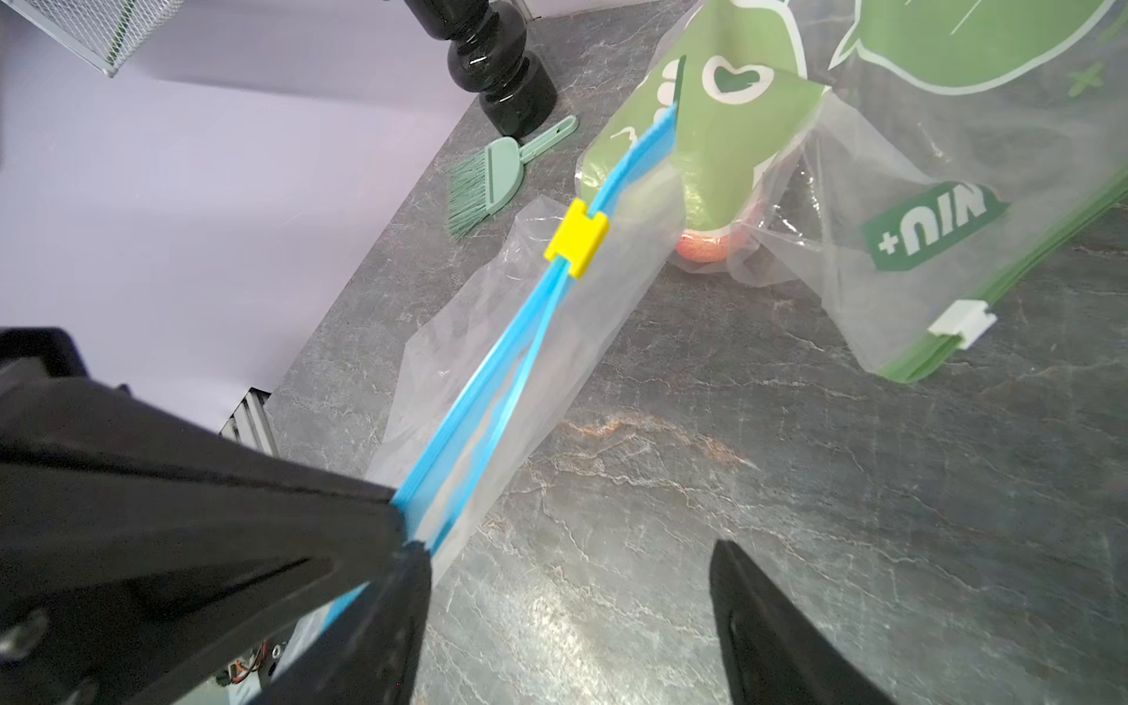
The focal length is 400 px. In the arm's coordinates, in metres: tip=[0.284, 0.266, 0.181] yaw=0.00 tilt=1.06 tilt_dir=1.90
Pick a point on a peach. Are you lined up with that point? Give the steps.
Peach: at (709, 247)
Where the gripper would land if lowered straight down: (716, 577)
Offset right in the picture ≈ 0.033 m
Offset up in the picture ≈ 0.179 m
Picture right, in the arm's axes = (cos(yaw), sin(yaw)) = (cos(0.00), sin(0.00)) = (1.000, 0.000)
Picture up, in the arm's axes = (-sin(yaw), cos(yaw)) = (0.000, 1.000)
Move = offset right · picture right + offset up · picture up = 0.033 · (1.000, 0.000) + 0.179 · (0.000, 1.000) = (0.033, 0.179) m
Target = tip + move = (0.284, 0.266) + (0.033, 0.179) = (0.317, 0.445) m
Length of the move = √(0.033² + 0.179²) = 0.182 m
Lined up (within 0.02 m)? 0.182 ≥ 0.02, so no
